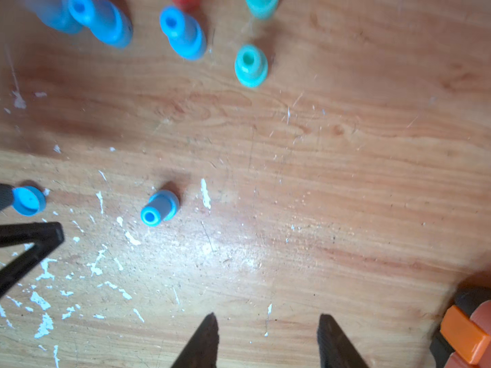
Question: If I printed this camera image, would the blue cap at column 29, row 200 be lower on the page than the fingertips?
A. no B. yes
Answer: A

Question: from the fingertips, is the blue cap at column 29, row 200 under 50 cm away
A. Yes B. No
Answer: A

